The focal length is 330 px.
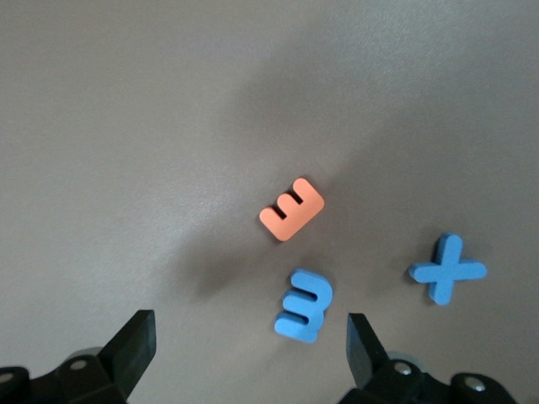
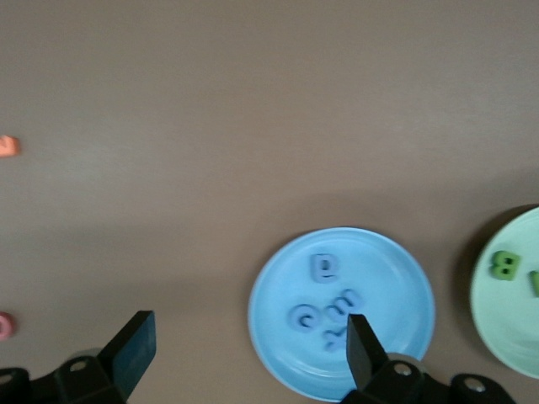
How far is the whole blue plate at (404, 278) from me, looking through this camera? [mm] 355 millimeters
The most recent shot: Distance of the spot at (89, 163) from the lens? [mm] 365 millimeters
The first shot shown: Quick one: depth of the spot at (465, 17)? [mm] 165 millimeters
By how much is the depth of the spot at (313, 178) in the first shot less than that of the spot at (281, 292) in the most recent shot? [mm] 190 millimeters
